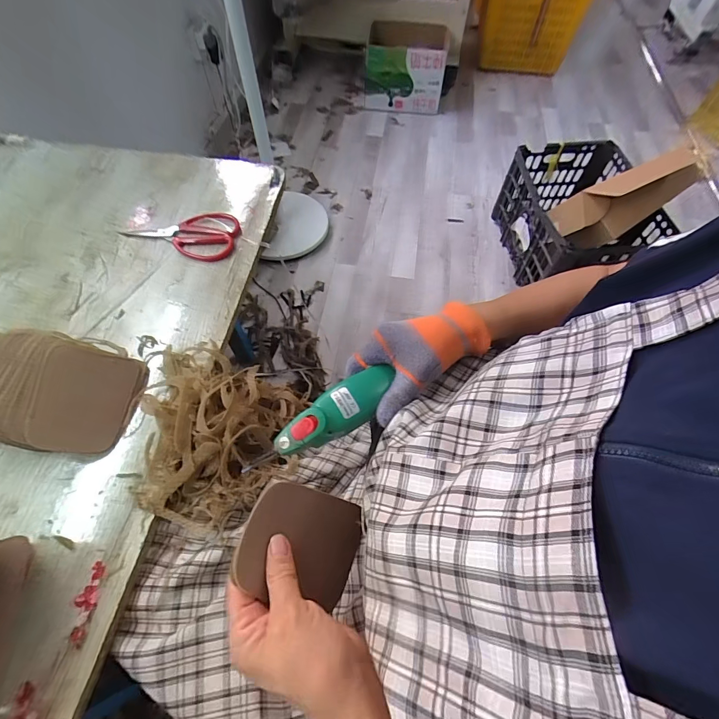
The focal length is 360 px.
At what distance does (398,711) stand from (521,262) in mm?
1260

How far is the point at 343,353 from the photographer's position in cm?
110.2

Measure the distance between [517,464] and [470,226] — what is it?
1.365m

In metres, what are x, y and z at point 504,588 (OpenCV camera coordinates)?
(0.063, 0.099, 0.157)

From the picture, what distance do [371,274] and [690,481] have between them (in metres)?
1.198

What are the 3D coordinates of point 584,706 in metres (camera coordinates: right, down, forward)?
(0.077, 0.118, 0.124)

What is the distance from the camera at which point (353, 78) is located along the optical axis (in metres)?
1.823

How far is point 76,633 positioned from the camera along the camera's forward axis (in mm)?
337

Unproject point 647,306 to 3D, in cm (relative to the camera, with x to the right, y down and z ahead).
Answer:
(18.2, -3.4, 23.1)

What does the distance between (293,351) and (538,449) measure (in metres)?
0.942

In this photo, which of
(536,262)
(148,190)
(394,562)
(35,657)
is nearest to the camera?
(394,562)

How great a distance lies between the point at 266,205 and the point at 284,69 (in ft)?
5.694

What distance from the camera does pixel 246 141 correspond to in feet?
5.227

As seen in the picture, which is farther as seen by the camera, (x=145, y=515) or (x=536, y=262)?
(x=536, y=262)

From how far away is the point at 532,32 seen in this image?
77.76 inches

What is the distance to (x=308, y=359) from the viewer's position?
1.072 metres

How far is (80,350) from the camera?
0.428 m

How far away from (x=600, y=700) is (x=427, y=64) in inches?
80.58

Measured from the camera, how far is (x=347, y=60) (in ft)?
6.024

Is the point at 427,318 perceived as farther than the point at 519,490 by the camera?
Yes

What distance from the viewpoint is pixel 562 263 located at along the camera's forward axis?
105.9 centimetres

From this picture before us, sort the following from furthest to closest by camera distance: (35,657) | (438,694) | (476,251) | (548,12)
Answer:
1. (548,12)
2. (476,251)
3. (35,657)
4. (438,694)

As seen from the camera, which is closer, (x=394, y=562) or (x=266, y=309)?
(x=394, y=562)
